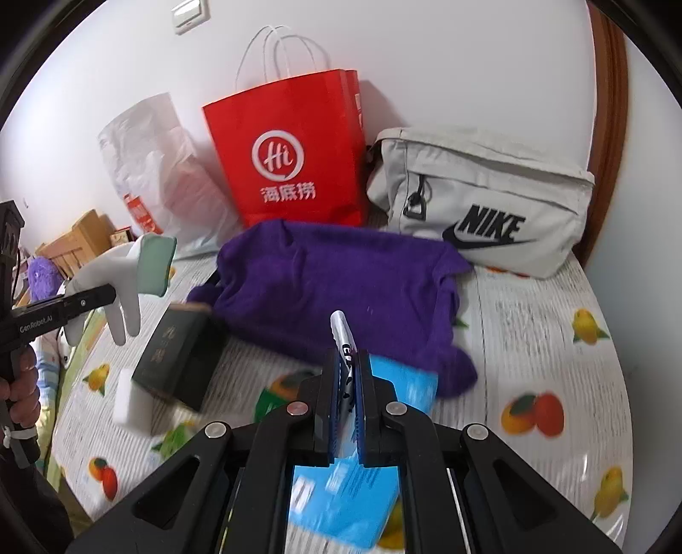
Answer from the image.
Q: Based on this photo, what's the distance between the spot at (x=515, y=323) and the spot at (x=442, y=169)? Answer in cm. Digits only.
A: 21.8
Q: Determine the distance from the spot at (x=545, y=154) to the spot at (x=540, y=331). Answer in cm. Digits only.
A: 25.8
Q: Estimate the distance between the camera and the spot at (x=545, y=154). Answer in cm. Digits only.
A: 26.4
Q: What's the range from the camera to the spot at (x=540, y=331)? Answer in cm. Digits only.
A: 26.6
